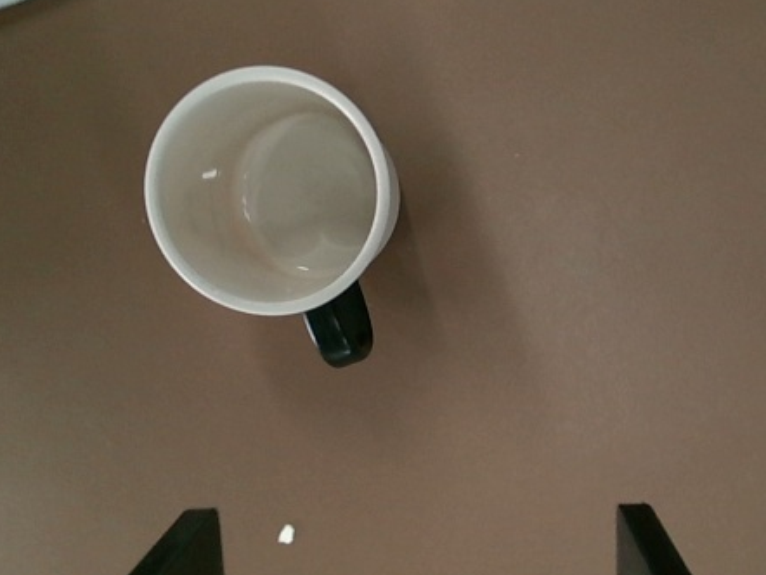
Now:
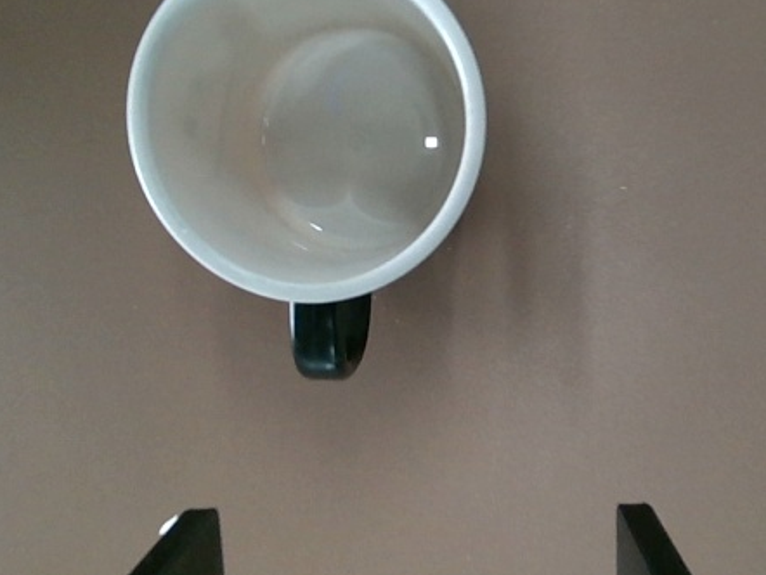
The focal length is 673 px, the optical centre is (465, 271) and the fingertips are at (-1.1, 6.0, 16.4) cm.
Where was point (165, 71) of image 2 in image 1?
[166, 193]
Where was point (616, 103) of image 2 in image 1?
[487, 97]
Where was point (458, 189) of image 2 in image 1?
[382, 197]
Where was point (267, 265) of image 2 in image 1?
[277, 296]
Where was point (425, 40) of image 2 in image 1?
[333, 107]
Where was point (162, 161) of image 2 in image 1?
[185, 253]
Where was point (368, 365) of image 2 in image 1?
[381, 350]
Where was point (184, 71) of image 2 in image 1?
[178, 189]
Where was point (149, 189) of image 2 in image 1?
[184, 273]
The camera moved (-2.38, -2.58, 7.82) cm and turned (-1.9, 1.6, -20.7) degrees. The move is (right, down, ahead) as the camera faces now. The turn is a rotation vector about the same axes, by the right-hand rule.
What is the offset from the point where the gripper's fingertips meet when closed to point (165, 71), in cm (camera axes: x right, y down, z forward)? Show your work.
Same point in image 1: (166, 193)
Lens distortion: small
Without the rotation = (166, 193) rotated by (1.9, -1.6, 20.7) degrees = (193, 63)
Disparity in x = 193 - 165 = 28 px
Pixels from centre = 193 - 465 = -272 px
Depth = (focal length · move right - pixels from centre · move ahead) / disparity = (673 · (-2.38) - (-272) · 7.82) / 28 = (-1601.74 - (-2127.04)) / 28 = 525.3 / 28 = 18.8 cm
Right of the camera = (x - centre x) · depth / focal length = (165 - 465) · 18.8 / 673 = -8.4 cm
Down from the camera = (y - centre y) · depth / focal length = (71 - 271) · 18.8 / 673 = -5.6 cm
From the fingertips = (right, down, depth) - fingertips = (-8.4, -5.6, 18.8) - (-1.1, 6.0, 16.4) = (-7.3, -11.6, 2.4) cm
Between the fingers? no
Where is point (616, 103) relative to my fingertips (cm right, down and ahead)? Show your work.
Same point in image 1: (487, 97)
Lens distortion: small
Without the rotation = (487, 97) rotated by (1.9, -1.6, 20.7) degrees = (533, 90)
Disparity in x = 533 - 616 = -83 px
Pixels from centre = 533 - 465 = 68 px
Depth = (focal length · move right - pixels from centre · move ahead) / disparity = (673 · (-2.38) - 68 · 7.82) / (-83) = (-1601.74 - 531.76) / (-83) = -2133.5 / (-83) = 25.7 cm
Right of the camera = (x - centre x) · depth / focal length = (616 - 465) · 25.7 / 673 = 5.8 cm
Down from the camera = (y - centre y) · depth / focal length = (103 - 271) · 25.7 / 673 = -6.4 cm
From the fingertips = (right, down, depth) - fingertips = (5.8, -6.4, 25.7) - (-1.1, 6.0, 16.4) = (6.9, -12.4, 9.3) cm
Between the fingers? no
